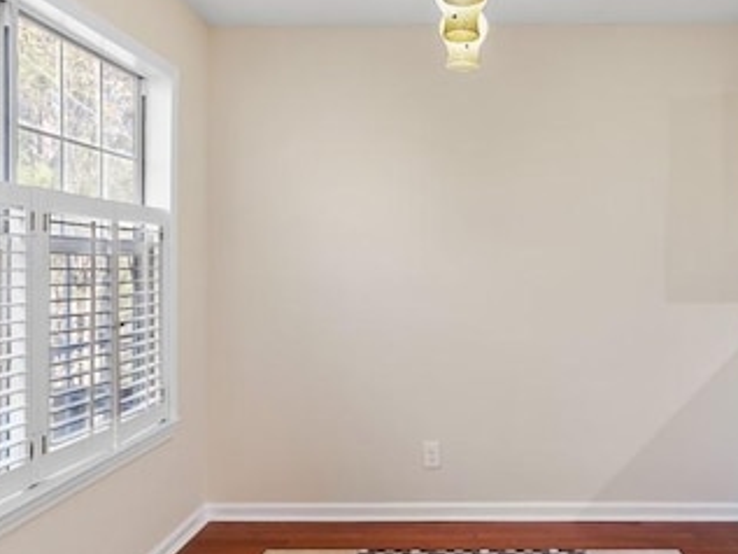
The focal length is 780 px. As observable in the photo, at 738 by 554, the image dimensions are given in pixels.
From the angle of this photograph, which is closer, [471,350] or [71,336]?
[71,336]

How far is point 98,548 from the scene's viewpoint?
2964mm

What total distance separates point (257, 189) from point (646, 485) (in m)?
2.47

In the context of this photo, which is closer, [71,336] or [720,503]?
[71,336]

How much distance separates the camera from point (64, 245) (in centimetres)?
275

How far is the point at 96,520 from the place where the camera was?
9.66ft

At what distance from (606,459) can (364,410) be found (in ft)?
4.10

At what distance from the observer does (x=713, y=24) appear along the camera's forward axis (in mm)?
3734

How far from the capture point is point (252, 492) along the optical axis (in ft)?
13.4

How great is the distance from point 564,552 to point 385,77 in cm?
244

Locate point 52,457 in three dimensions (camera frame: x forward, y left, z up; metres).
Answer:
(2.64, 0.99, -0.58)

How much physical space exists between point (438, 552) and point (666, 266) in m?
1.77

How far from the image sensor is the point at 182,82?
12.3 ft

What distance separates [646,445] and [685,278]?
87 cm

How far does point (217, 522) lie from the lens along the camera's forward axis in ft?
13.3

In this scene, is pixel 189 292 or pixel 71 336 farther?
pixel 189 292

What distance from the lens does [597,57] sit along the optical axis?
3827 millimetres

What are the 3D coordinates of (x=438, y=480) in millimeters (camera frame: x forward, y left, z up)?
(3955, -363, -1033)

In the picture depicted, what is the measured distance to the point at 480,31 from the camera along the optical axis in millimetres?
2027

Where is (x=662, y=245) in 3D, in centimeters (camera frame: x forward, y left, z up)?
(379, -148, 16)

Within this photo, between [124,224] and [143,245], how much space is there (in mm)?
197
